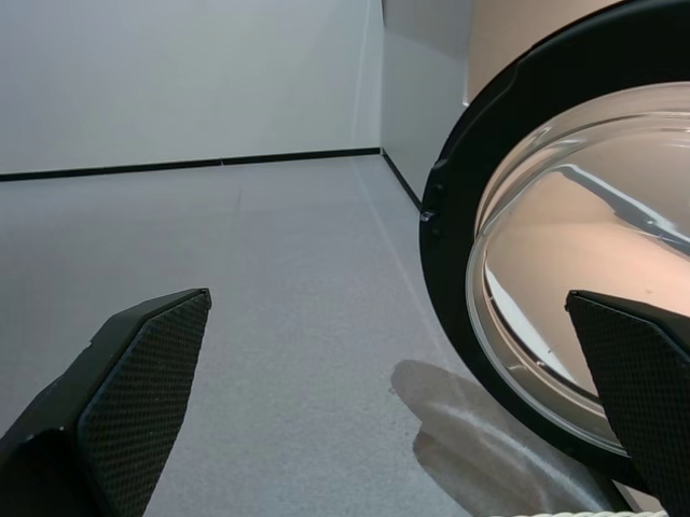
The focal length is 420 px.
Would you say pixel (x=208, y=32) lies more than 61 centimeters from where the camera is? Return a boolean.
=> True
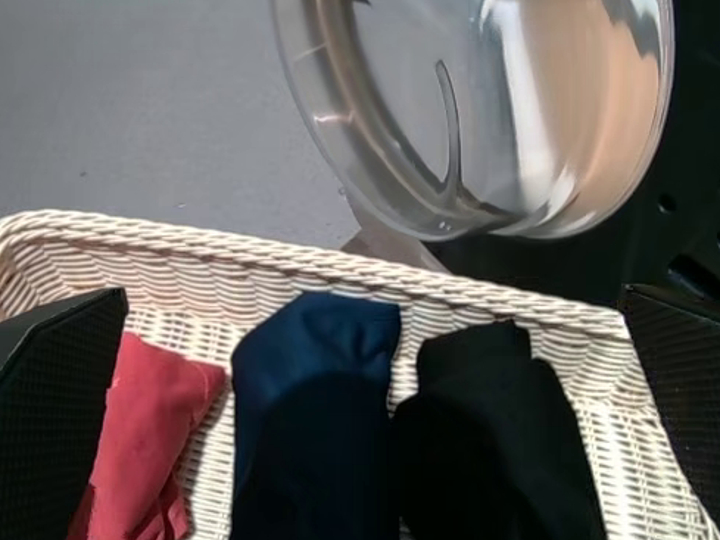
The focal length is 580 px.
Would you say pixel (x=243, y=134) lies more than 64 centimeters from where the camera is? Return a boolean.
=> True
